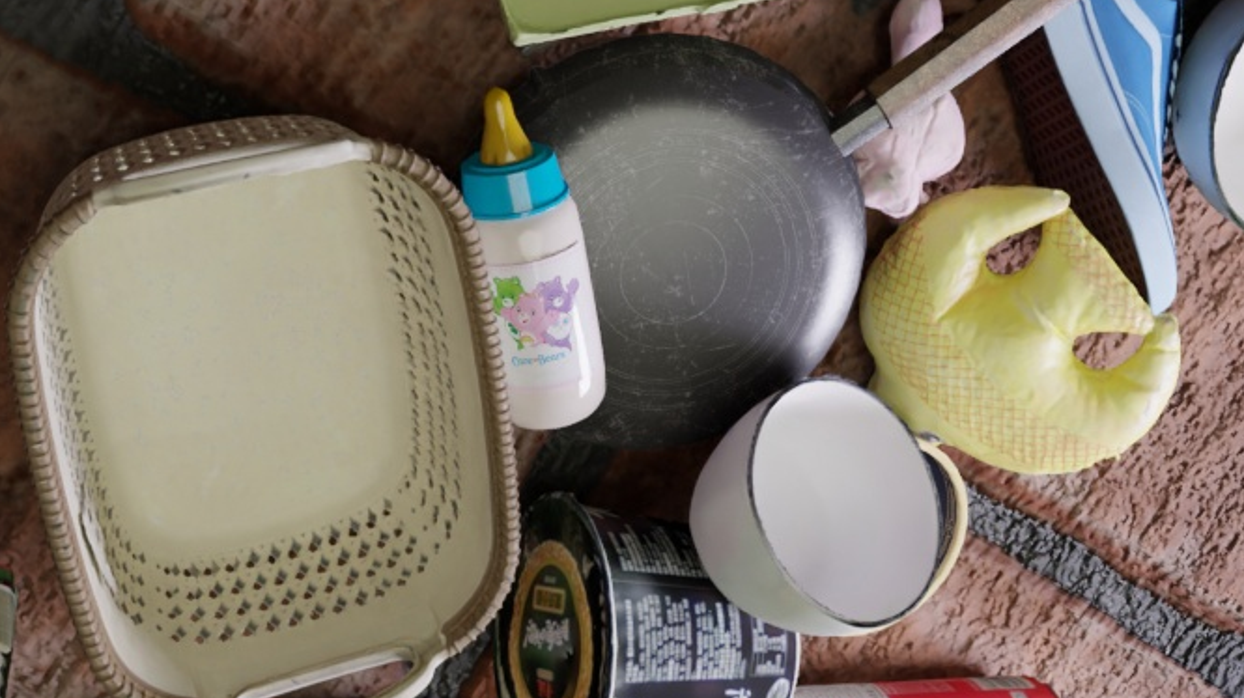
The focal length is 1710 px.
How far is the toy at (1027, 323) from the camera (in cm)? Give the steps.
Edge pixels: (860, 332), (1180, 332)
Physical size ≈ 16.3 cm
Size in pixels = 1180 − 860 = 320 px
Distance = focal length × physical size ÷ size in pixels = 1710 × 16.3 ÷ 320 = 87.1 cm
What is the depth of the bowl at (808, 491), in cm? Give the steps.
Edge pixels: (688, 509), (963, 509)
Physical size ≈ 12.5 cm
Size in pixels = 963 − 688 = 275 px
Distance = focal length × physical size ÷ size in pixels = 1710 × 12.5 ÷ 275 = 77.7 cm
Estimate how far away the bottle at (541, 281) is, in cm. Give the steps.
Edge pixels: (496, 87), (569, 426)
Physical size ≈ 14.4 cm
Size in pixels = √((569 − 496)² + (426 − 87)²) = 347 px
Distance = focal length × physical size ÷ size in pixels = 1710 × 14.4 ÷ 347 = 71.0 cm
